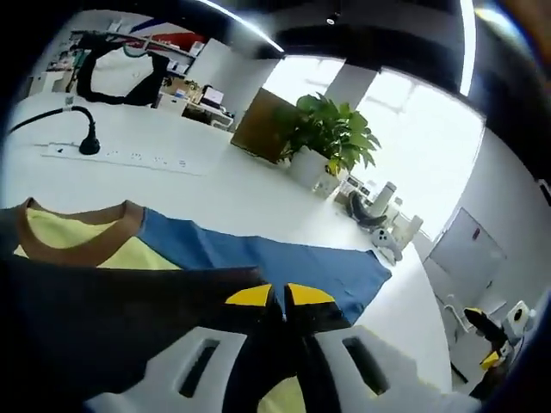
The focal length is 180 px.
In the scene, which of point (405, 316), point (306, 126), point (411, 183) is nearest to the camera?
point (405, 316)

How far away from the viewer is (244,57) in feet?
12.66

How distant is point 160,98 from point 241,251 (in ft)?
8.65

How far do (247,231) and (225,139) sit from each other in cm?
55.8

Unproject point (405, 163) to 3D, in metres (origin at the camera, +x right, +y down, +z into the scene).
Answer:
(1.491, -0.485, 1.776)

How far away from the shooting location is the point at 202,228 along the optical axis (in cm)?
16.9

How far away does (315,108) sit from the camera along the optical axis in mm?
580

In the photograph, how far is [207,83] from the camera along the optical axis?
3.70 m

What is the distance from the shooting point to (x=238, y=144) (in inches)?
26.30

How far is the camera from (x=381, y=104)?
1.94m

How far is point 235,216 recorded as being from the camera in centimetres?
23.0

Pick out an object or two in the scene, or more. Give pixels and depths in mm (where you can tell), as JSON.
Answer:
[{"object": "black plug", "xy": [88, 146]}, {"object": "brown collar", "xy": [85, 229]}, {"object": "blue sleeve", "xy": [258, 259], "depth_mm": 174}]

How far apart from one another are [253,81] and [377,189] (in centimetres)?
403.0

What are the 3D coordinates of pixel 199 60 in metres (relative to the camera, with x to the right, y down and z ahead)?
(-2.077, -3.618, 3.117)

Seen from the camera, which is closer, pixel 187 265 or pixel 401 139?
pixel 187 265

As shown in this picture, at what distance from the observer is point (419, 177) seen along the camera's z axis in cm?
165.0

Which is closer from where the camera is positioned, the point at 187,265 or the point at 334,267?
the point at 187,265

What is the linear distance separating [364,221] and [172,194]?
58.1cm
